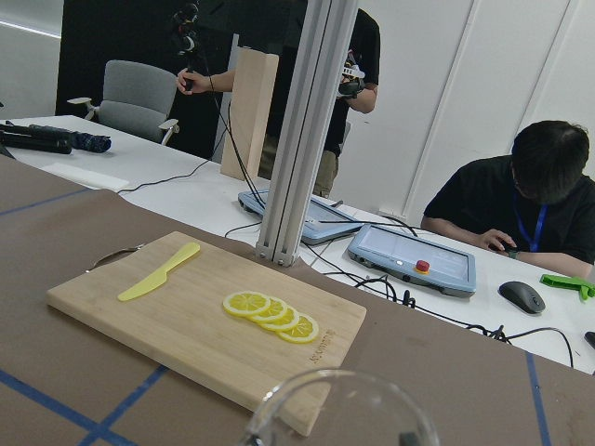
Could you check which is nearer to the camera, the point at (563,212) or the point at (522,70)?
The point at (563,212).
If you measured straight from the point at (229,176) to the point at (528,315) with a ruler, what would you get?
94 cm.
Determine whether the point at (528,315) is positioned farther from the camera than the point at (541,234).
No.
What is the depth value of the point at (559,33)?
206 cm.
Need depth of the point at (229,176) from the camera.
140 cm.
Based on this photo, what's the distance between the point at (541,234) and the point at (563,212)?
10 cm.
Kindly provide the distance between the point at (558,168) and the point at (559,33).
120 cm.
